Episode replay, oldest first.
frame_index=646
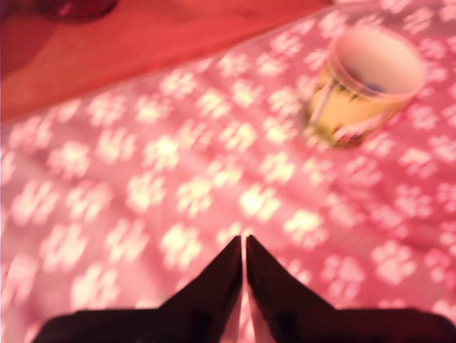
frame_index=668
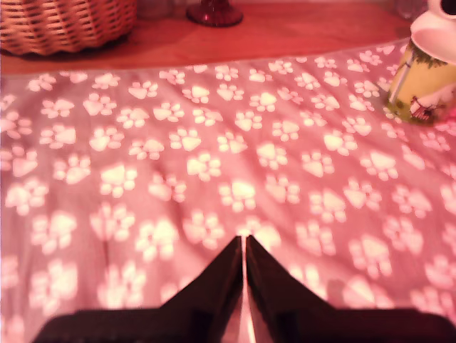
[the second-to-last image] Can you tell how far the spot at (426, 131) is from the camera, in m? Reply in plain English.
The distance from the camera to the spot at (426, 131) comes out to 0.340 m.

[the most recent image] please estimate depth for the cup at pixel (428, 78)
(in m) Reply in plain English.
The cup at pixel (428, 78) is at a depth of 0.333 m.

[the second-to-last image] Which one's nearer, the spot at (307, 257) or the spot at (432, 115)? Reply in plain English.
Between the spot at (307, 257) and the spot at (432, 115), the one that comes first in depth is the spot at (307, 257).

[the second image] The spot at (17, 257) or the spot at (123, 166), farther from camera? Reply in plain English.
For the spot at (17, 257) versus the spot at (123, 166), the deeper object is the spot at (123, 166).

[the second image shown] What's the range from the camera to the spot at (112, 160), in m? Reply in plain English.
The image puts the spot at (112, 160) at a depth of 0.292 m.

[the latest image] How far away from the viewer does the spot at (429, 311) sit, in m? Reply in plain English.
From where the picture was taken, the spot at (429, 311) is about 0.215 m away.

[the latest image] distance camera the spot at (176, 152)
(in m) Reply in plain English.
From where the picture was taken, the spot at (176, 152) is about 0.306 m away.

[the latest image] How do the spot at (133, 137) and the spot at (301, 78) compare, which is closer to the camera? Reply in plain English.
In the comparison between the spot at (133, 137) and the spot at (301, 78), the closer to the camera is the spot at (133, 137).

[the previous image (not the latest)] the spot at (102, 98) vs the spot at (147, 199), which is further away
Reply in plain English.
Comparing how far the spot at (102, 98) and the spot at (147, 199) are from the camera, the farther is the spot at (102, 98).

